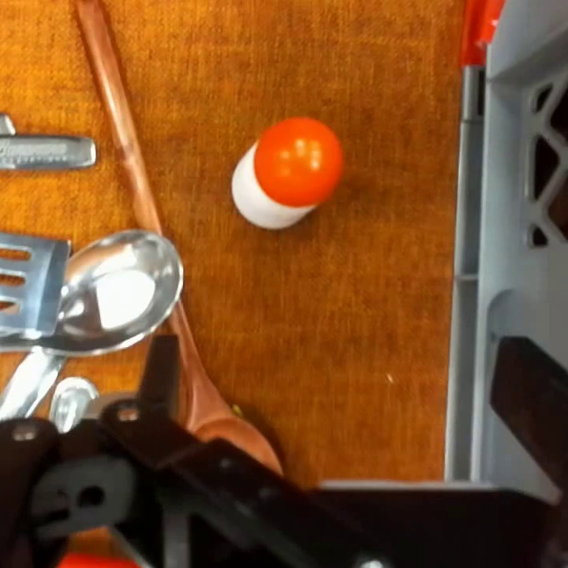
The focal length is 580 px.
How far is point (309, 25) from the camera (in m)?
0.247
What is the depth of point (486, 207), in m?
0.217
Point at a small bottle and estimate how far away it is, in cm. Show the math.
Pixel: (287, 172)
Opposite edges: (260, 138), (313, 208)
Span in pixels = √((313 − 260)² + (208 − 138)²) = 88 px
Real span ≈ 2.9 cm
Depth = focal length × real span ÷ span in pixels = 580 × 2.9 ÷ 88 = 19.1 cm
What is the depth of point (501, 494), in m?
0.096
